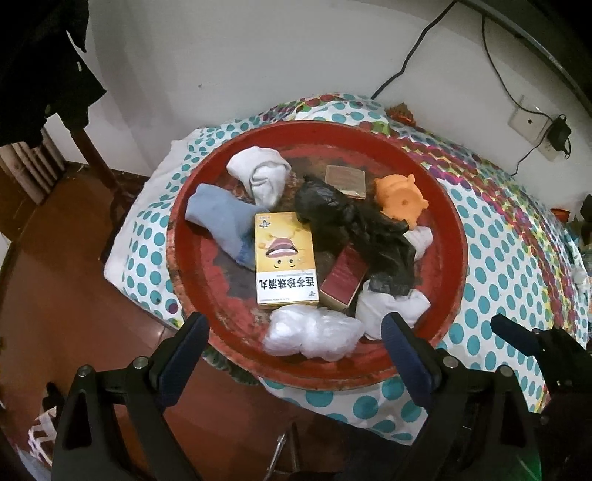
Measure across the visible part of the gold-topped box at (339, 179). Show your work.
Actual size: about 4.4 cm
Edges: (324, 177), (366, 184)
Size in pixels = sqrt((366 - 324)^2 + (184 - 177)^2) = 43 px
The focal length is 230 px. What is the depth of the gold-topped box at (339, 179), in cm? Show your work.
Distance = focal length * actual size / size in pixels = 230 * 4.4 / 43 = 23.5 cm
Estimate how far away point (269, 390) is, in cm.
18.2
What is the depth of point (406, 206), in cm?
21.1
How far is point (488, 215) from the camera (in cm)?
27.8
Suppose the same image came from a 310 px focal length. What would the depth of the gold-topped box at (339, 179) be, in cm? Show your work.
Distance = focal length * actual size / size in pixels = 310 * 4.4 / 43 = 31.7 cm
